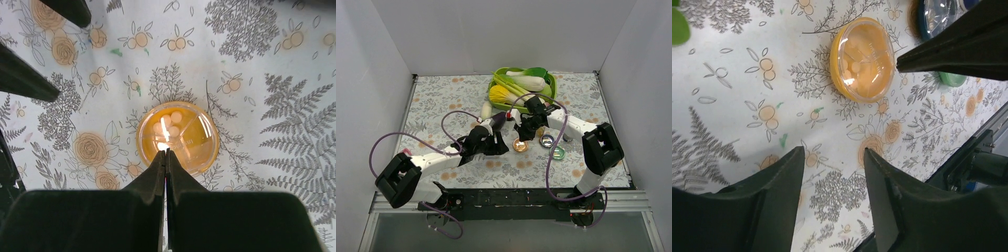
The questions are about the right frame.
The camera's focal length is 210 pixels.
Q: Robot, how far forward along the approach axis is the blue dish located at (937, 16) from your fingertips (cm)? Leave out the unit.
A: 17.7
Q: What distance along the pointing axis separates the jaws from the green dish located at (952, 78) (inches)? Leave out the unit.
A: 6.2
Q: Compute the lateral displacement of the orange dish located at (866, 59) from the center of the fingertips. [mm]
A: right by 30
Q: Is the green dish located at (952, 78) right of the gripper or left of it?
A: right
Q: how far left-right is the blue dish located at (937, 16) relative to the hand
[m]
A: right by 0.121
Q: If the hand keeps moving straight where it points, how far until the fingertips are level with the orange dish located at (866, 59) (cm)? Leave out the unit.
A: 9.7
